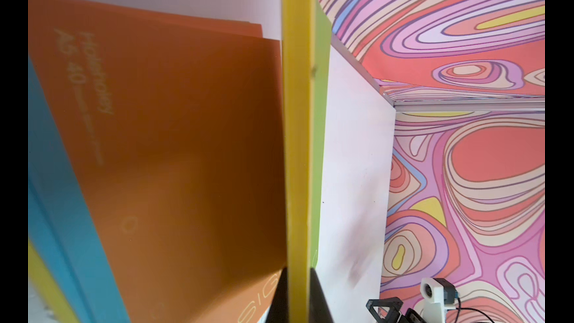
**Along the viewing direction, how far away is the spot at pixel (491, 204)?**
~645 millimeters

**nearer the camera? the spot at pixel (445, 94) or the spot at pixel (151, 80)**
The spot at pixel (151, 80)

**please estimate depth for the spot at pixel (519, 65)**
~421 millimeters

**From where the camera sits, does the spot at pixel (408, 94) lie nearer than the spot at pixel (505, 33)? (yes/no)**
No

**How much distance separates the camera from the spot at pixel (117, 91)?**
~95 millimeters

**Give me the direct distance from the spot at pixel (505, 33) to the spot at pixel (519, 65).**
~166 millimeters

